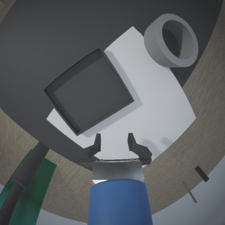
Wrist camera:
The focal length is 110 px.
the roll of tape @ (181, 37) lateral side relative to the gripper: right
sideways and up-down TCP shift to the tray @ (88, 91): 46 mm to the left, 46 mm up
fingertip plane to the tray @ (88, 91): 70 mm
